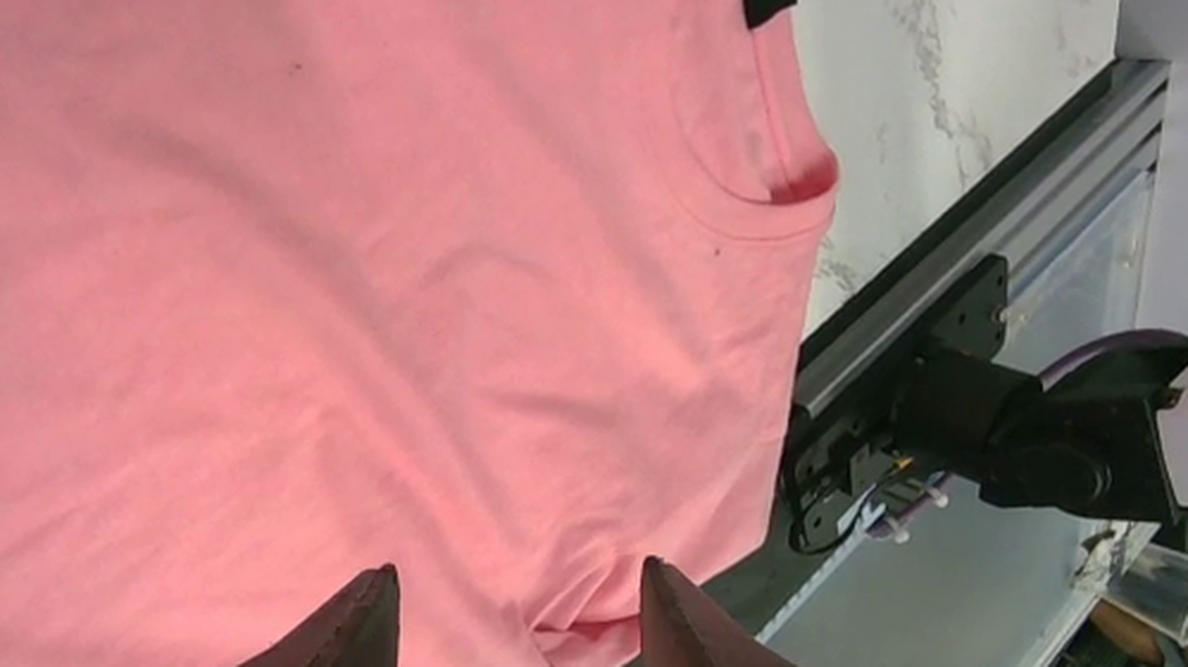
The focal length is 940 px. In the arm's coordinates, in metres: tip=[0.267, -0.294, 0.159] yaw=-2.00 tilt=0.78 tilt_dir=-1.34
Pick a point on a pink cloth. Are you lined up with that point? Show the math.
Pink cloth: pixel (229, 246)
Where the gripper would land, going straight down: (185, 355)
Offset right in the image: about 0.016 m
Offset up in the image: about 0.028 m
Image right, in the arm's axes = (cos(yaw), sin(yaw)) = (cos(-2.00), sin(-2.00)) = (-0.416, -0.909)
Image up, in the arm's axes = (-sin(yaw), cos(yaw)) = (0.909, -0.416)
Move = offset right * image right + offset up * image up = 0.016 * (-0.416, -0.909) + 0.028 * (0.909, -0.416) = (0.019, -0.026) m
New position = tip + move = (0.267, -0.294) + (0.019, -0.026) = (0.286, -0.320) m
Distance to move = sqrt(0.019^2 + (-0.026)^2) = 0.032 m
Lined up (within 0.02 m)? 0.032 >= 0.02, so no
